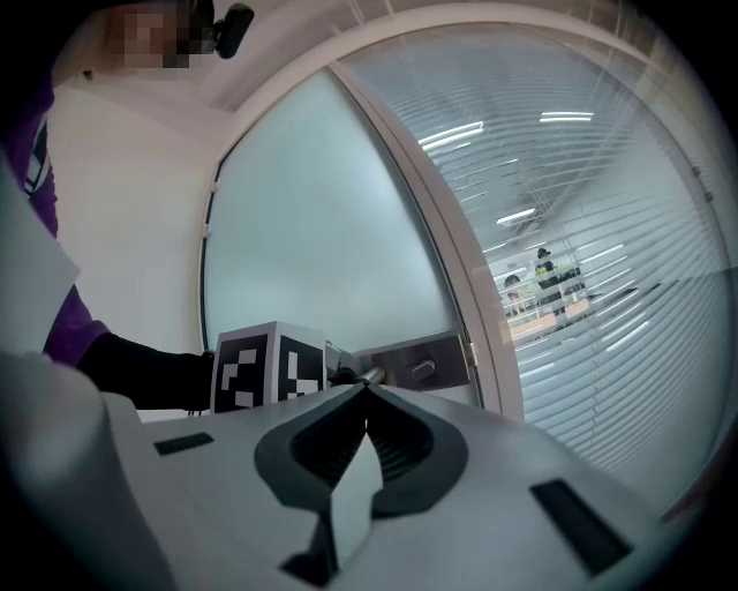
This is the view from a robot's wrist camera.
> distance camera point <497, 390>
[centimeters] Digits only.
17.4
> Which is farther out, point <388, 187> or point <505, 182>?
point <388, 187>
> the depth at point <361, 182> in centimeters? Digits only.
30.3
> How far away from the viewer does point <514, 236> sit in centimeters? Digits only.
18.8
